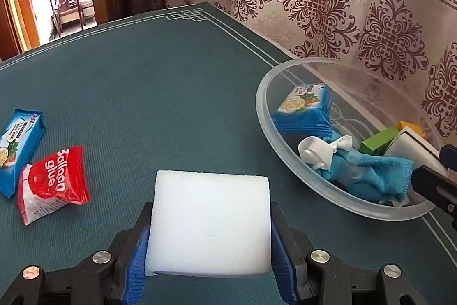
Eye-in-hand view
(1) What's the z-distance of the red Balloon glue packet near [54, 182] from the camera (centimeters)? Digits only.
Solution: 17.3
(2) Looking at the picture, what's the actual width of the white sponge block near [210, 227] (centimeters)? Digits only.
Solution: 4.9
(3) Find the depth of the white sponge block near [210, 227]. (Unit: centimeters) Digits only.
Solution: 9.8
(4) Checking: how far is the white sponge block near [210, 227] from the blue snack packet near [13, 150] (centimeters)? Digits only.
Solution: 22.4
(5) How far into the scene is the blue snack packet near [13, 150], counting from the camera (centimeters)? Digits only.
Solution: 19.6
